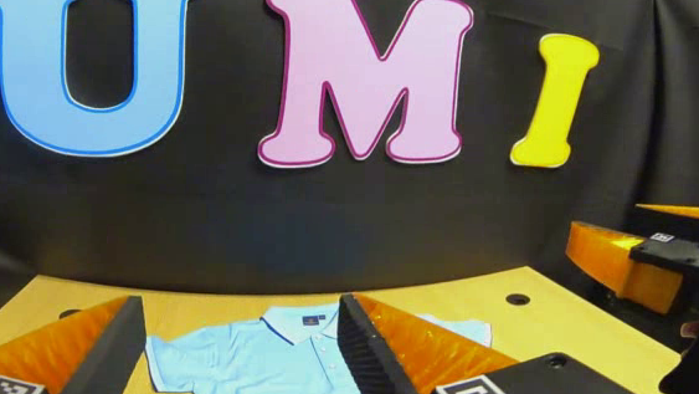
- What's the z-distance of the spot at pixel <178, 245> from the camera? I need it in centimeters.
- About 62.3 centimeters
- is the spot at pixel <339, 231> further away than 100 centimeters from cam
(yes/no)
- No
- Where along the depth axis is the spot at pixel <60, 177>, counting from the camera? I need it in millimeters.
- About 487 millimeters
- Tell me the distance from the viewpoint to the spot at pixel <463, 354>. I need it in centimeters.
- About 11.0 centimeters
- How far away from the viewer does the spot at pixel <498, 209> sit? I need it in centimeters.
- About 78.4 centimeters
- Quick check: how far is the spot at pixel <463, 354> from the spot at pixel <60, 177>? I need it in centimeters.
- About 60.0 centimeters
